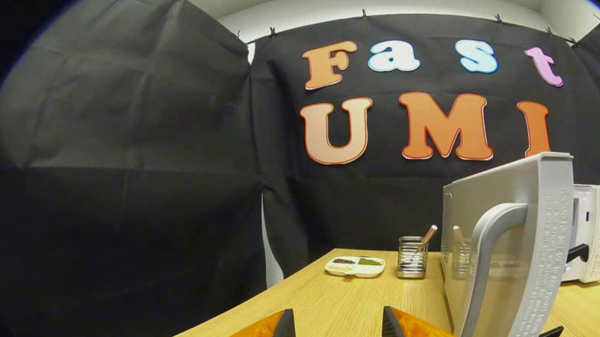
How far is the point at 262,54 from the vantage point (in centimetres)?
128.1

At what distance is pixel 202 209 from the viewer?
796 mm

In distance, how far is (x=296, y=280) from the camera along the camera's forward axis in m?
0.515

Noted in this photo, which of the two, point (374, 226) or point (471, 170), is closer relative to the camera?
point (471, 170)

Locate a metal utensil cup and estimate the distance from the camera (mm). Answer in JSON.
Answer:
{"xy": [411, 257], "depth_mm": 524}

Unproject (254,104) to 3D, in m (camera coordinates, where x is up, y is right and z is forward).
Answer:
(0.370, -0.233, 1.182)

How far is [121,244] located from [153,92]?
0.552m

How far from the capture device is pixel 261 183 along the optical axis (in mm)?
1115

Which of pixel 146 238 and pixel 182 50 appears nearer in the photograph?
pixel 146 238

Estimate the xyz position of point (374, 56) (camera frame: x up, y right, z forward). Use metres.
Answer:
(0.613, 0.322, 1.001)

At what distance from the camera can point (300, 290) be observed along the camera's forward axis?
44.6 cm

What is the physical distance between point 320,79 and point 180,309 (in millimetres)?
1203

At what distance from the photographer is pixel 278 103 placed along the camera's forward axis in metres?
1.185

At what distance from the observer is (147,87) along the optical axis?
0.673m

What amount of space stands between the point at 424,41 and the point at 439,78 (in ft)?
0.856

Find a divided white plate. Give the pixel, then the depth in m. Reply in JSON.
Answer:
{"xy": [355, 264], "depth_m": 0.607}

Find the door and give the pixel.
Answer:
[514, 259]

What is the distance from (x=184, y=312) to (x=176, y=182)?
49.4 centimetres

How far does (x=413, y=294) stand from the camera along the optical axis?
0.389m

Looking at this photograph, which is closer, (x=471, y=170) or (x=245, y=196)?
(x=471, y=170)
